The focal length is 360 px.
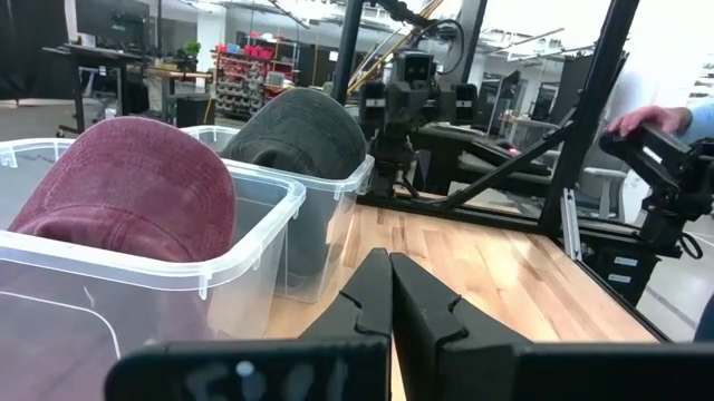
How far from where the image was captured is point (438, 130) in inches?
46.86

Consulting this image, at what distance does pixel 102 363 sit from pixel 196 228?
4.52 inches

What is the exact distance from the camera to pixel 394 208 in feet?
2.654

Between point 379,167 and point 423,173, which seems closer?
point 379,167

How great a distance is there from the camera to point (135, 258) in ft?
0.603

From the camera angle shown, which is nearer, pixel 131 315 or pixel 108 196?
pixel 131 315

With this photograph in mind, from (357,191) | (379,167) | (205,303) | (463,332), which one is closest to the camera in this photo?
(463,332)

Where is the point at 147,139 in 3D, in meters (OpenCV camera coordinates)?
(-0.173, -0.053, 0.293)

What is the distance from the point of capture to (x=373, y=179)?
0.759m

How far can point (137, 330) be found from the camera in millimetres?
202

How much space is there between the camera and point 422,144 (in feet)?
3.924

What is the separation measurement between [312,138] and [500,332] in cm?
39.6

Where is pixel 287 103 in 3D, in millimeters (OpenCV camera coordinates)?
(-91, -126, 448)

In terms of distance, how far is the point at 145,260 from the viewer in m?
0.184

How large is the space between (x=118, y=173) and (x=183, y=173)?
0.046 m

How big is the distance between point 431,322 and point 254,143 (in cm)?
40.0

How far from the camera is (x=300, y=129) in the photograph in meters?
0.437
